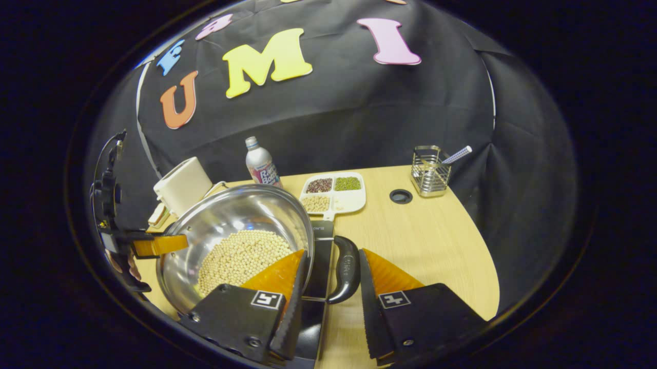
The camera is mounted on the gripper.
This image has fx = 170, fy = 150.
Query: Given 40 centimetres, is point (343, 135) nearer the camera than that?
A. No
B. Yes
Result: A
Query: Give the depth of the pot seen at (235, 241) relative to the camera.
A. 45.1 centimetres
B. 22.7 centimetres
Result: B
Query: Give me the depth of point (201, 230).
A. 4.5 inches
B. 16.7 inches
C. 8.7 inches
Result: C
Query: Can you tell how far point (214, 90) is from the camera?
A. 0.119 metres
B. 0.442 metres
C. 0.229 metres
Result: B
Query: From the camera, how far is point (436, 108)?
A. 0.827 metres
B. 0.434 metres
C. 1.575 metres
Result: B
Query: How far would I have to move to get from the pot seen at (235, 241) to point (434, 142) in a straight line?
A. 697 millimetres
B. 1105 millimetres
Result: A
